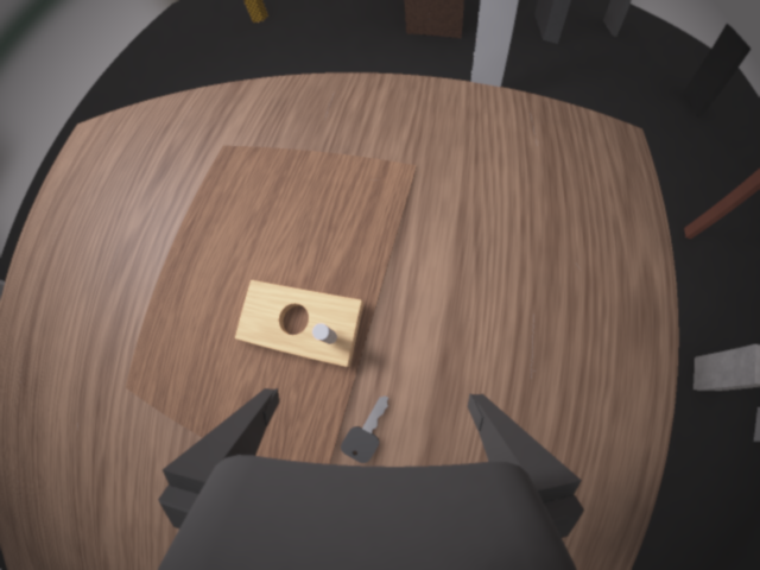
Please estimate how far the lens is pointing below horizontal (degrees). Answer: 72
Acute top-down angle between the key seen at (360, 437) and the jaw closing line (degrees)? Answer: 63
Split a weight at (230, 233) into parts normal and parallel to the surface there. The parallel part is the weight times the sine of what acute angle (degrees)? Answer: 0
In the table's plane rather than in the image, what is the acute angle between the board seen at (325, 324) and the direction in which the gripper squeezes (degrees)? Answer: 10
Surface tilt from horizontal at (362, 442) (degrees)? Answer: 0
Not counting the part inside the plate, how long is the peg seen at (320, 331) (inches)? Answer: 1
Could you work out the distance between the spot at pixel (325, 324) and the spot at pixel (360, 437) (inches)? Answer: 3
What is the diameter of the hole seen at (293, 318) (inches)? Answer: 1
